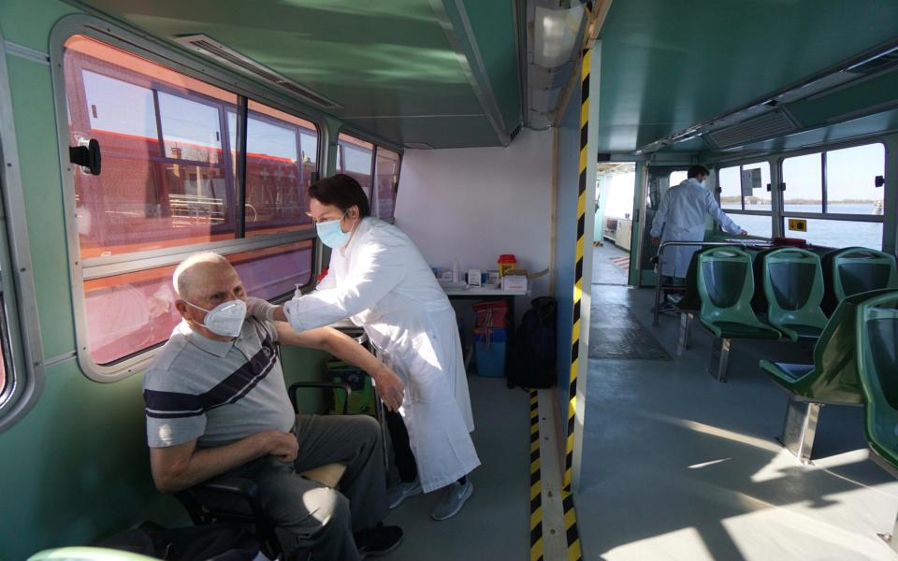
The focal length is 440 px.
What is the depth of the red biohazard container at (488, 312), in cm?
434.0
